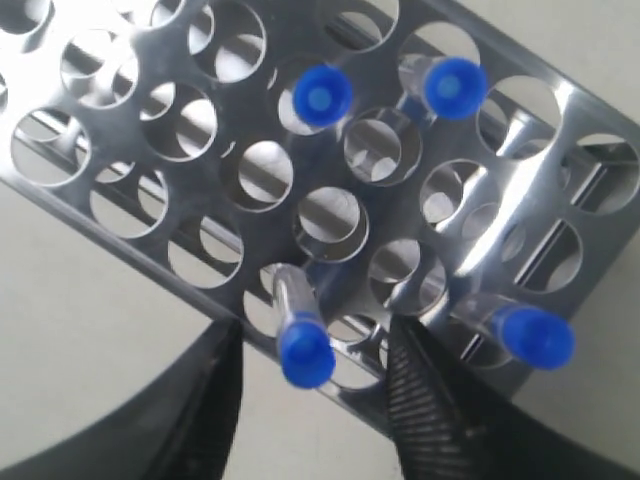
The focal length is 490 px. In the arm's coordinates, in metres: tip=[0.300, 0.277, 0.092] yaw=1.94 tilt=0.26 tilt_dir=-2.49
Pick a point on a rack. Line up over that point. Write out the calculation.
Rack: pixel (581, 105)
Spot straight below the gripper: (316, 350)
Error right in the picture ~ 0.067 m
Error up in the picture ~ 0.062 m
Picture right, in the arm's axes = (cos(yaw), sin(yaw)) = (cos(1.94), sin(1.94)) = (-0.361, 0.933)
Picture up, in the arm's axes = (-sin(yaw), cos(yaw)) = (-0.933, -0.361)
Move = error right * picture right + error up * picture up = 0.067 * (-0.361, 0.933) + 0.062 * (-0.933, -0.361) = (-0.082, 0.040) m
Goal = tip + move = (0.300, 0.277) + (-0.082, 0.040) = (0.218, 0.317) m
Distance to move = sqrt((-0.082)**2 + 0.040**2) = 0.091 m
Lined up before moving (within 0.02 m)? 0.091 >= 0.02, so no
